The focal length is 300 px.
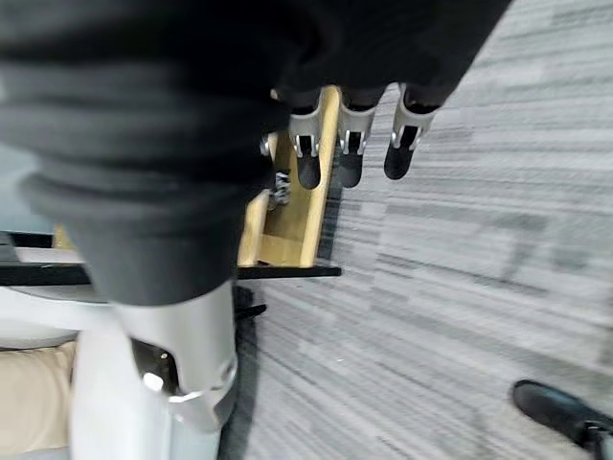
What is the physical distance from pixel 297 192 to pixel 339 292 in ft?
0.887

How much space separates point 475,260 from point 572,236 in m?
0.142

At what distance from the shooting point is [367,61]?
0.215 ft

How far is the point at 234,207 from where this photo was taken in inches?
2.37

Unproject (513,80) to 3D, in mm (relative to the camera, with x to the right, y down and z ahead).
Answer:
(399, -299, 543)

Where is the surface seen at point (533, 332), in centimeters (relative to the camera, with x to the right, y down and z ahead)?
(40.2, 14.6, 50.4)

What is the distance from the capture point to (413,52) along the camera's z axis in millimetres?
65

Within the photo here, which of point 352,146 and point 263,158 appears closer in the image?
point 263,158

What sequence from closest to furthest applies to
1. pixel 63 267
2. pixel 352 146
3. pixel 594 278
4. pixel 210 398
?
1. pixel 210 398
2. pixel 352 146
3. pixel 63 267
4. pixel 594 278

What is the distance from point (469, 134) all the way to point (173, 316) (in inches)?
26.69

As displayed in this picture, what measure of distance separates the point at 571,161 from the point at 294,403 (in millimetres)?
800

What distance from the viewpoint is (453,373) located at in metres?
0.575

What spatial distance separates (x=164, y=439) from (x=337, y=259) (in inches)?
22.10

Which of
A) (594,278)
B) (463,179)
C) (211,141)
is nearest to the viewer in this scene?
(211,141)

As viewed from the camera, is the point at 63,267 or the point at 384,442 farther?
the point at 384,442

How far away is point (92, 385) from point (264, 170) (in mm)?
984

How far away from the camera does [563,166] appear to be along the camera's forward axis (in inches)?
19.36

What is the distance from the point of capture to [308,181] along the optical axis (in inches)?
7.76

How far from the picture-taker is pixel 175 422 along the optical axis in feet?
2.196

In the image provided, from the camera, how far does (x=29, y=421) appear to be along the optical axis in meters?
0.803

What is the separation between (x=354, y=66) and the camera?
0.067 m

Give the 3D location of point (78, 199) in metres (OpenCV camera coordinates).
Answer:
(-0.035, -0.007, 0.048)

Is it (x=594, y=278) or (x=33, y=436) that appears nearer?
(x=594, y=278)
